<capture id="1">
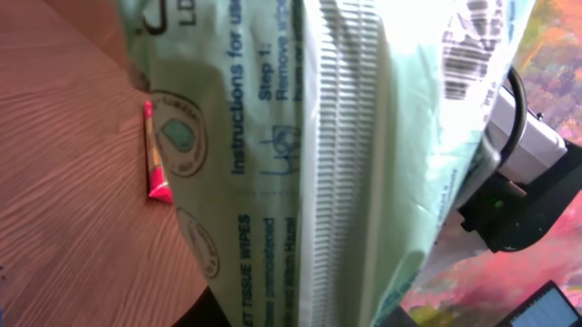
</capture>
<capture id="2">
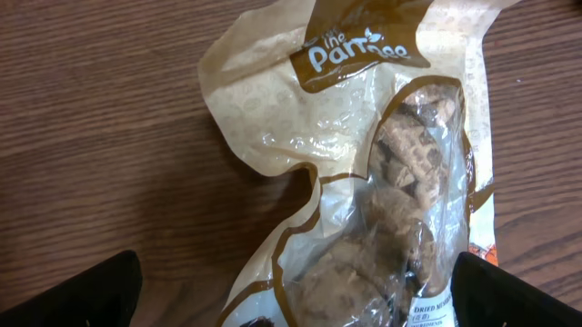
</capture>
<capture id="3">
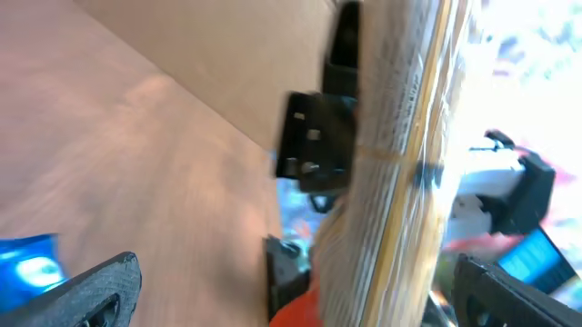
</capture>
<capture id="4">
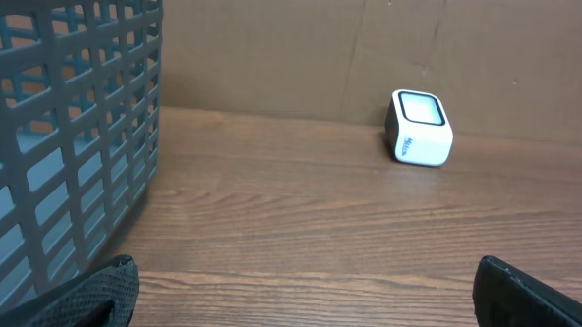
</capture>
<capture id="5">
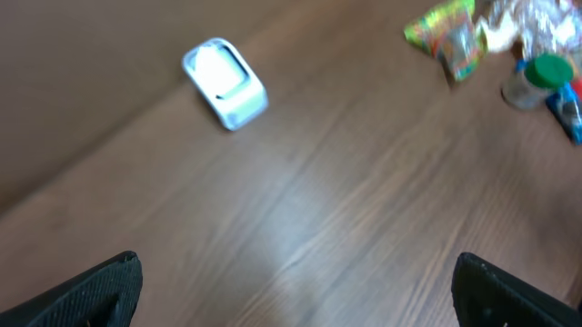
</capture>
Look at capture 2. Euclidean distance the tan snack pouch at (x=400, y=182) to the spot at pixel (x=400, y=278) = 4.2 cm
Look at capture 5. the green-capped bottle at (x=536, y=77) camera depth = 50.8 cm
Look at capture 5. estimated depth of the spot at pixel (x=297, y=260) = 46.1 cm
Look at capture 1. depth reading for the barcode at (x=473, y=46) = 5.7 cm
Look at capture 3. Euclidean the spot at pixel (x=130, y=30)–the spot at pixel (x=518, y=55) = 110.1 cm
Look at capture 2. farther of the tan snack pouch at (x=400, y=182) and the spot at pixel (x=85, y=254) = the spot at pixel (x=85, y=254)
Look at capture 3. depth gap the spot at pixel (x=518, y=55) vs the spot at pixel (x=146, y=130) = 31.3 cm
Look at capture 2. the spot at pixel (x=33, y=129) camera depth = 16.8 cm
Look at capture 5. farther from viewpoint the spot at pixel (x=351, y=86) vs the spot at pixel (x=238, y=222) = the spot at pixel (x=351, y=86)
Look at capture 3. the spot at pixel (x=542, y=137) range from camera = 100.1 cm
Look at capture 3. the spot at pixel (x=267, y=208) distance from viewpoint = 71.5 cm
